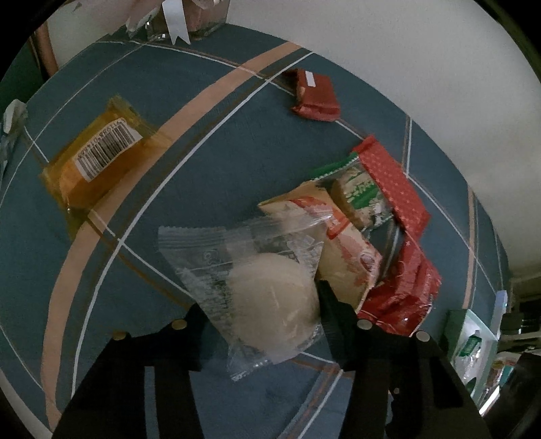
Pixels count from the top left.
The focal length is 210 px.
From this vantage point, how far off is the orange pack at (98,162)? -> 9.6 cm.
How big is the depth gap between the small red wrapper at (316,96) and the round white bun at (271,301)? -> 8.4 cm.
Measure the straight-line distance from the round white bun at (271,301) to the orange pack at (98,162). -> 13.7 cm.
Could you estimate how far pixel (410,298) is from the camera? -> 13.0 cm.
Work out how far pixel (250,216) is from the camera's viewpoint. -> 15.1 cm.
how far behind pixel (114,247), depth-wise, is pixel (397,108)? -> 13.5 cm.
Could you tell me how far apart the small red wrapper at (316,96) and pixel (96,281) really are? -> 25.5 cm.
